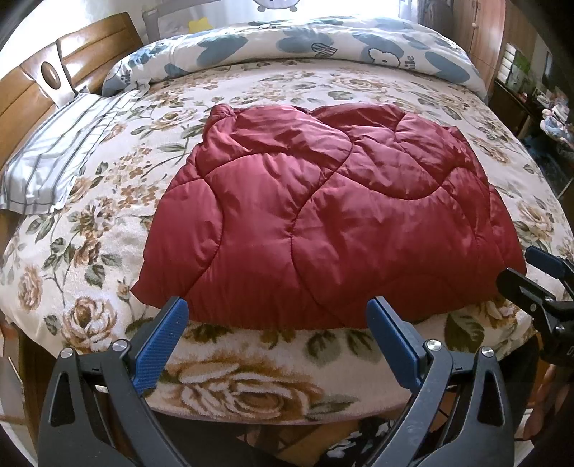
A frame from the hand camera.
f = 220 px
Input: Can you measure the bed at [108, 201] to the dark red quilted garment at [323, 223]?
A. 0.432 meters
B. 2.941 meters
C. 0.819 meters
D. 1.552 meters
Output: A.
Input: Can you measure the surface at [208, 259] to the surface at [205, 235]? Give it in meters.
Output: 0.022 meters.
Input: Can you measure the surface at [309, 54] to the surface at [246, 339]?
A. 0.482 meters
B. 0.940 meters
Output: B.
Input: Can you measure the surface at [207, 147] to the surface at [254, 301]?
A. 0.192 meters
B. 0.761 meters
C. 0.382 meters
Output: A.
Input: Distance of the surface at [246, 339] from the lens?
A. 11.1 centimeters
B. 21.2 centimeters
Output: B.
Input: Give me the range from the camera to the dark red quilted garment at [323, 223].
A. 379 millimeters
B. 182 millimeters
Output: B.
